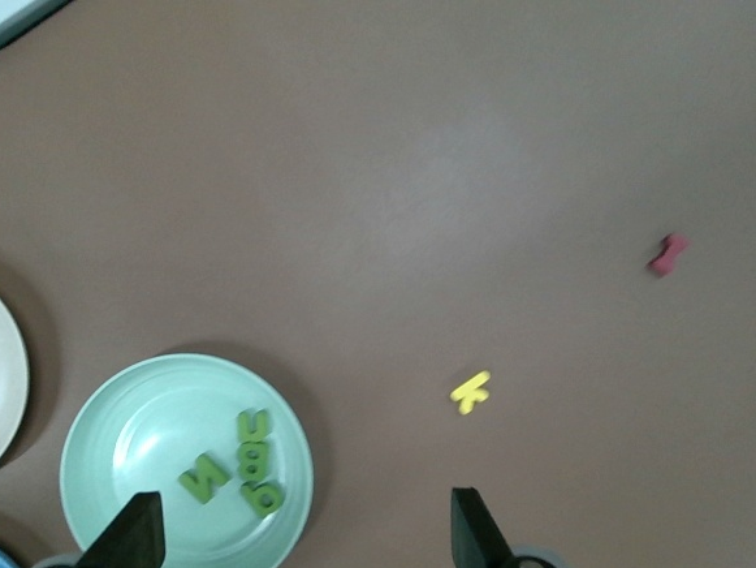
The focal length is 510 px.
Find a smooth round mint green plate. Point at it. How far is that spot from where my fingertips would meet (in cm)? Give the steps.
Where the fingertips would meet: pixel (309, 498), depth ≈ 16.4 cm
Smooth round mint green plate: pixel (171, 409), depth ≈ 41.5 cm
Ahead = object depth - fingertip depth = 41.5 - 16.4 = 25.1 cm
Right of the fingertips ≈ -13.0 cm
Down from the fingertips ≈ 1.9 cm
Distance = √(ahead² + right² + down²) = √(25.1² + (-13.0)² + 1.9²) = 28.3 cm
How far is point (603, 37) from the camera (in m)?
0.42
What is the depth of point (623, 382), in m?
0.42
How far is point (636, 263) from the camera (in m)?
0.42
